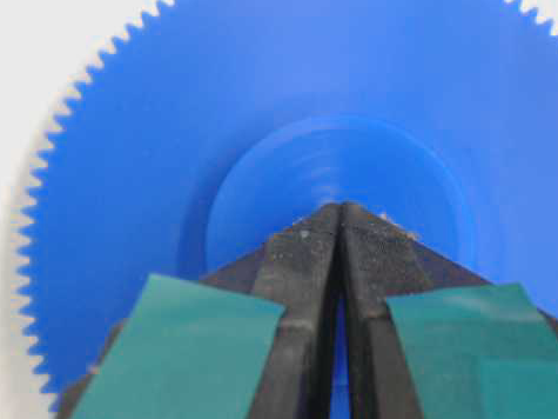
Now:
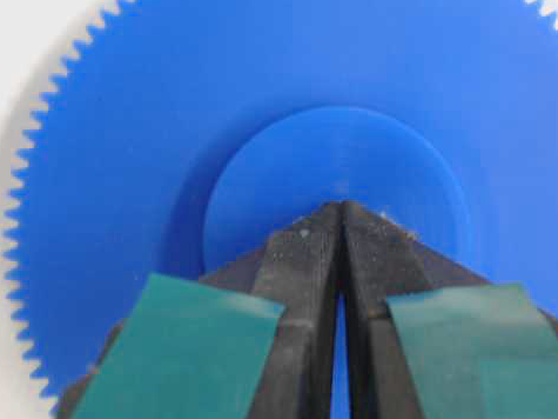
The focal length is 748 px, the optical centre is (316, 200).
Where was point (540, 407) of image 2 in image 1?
on the gripper
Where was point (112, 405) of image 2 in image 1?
on the gripper
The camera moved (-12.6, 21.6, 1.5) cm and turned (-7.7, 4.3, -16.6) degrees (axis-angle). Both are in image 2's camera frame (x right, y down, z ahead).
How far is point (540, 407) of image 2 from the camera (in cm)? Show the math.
Match in image 1: it moves with the camera, so can't triangulate
Depth by eye ≈ 6.7 cm
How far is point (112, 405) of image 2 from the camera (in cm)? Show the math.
Match in image 1: it moves with the camera, so can't triangulate
Depth by eye ≈ 6.8 cm
